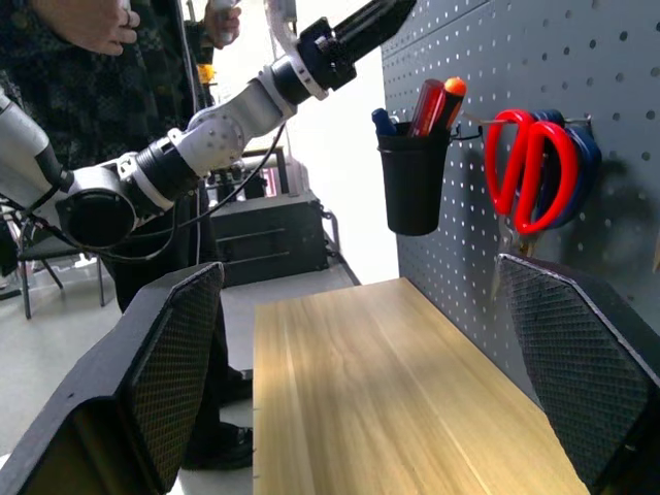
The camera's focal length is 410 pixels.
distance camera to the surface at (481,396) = 428 millimetres
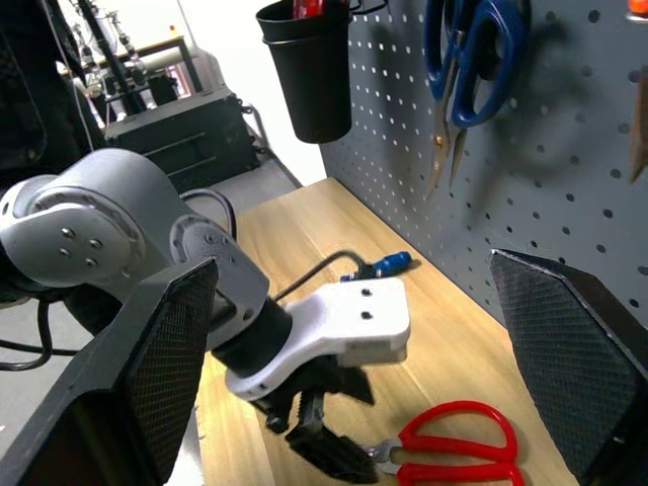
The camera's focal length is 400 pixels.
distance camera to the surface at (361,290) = 244 millimetres
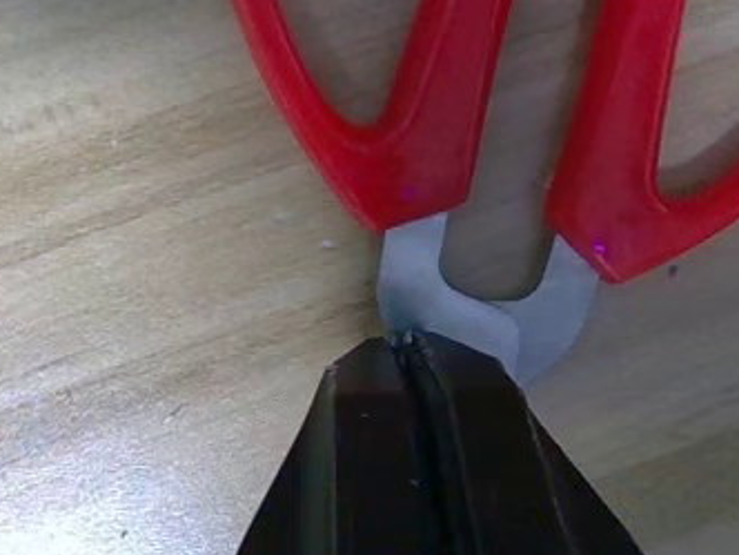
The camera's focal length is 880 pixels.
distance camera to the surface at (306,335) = 105 millimetres
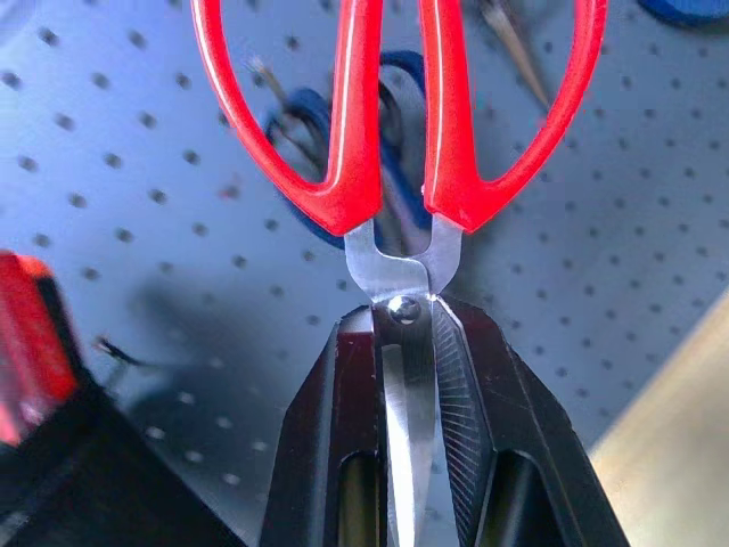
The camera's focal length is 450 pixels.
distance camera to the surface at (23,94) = 204 millimetres
